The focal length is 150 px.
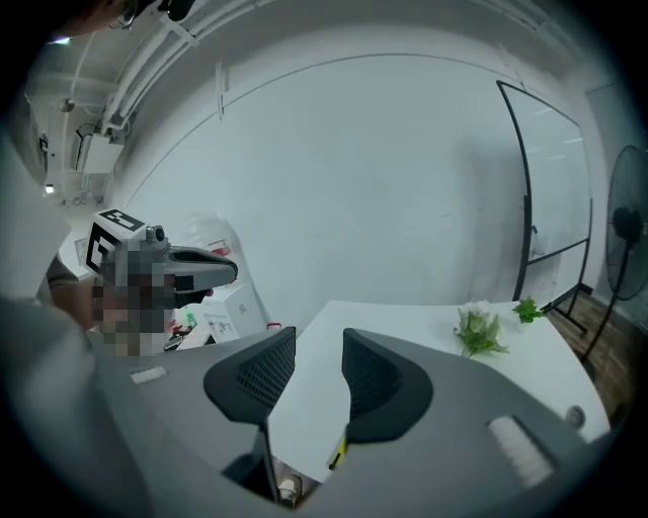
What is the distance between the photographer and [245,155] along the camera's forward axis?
790 mm

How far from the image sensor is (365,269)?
0.85m

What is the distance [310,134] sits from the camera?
696 millimetres

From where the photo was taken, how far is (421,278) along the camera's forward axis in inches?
31.45

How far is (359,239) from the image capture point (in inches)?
31.91

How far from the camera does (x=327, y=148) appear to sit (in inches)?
27.77

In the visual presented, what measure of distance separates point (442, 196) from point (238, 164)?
120.8cm

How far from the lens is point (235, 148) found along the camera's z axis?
78.6 cm

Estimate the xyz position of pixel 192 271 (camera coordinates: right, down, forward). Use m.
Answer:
(-0.141, 0.017, 0.139)

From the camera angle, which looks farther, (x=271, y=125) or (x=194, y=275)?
(x=271, y=125)

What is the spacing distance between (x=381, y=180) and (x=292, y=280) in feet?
2.55

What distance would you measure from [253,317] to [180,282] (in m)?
1.01

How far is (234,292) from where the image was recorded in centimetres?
86.0

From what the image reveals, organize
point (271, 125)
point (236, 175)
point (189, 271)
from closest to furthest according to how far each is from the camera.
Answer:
point (189, 271) < point (271, 125) < point (236, 175)

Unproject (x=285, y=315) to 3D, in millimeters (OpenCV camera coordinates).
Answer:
(-266, 431, 1055)

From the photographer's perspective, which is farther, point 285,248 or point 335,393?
point 285,248

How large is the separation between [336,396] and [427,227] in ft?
2.76

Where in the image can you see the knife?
(338, 452)
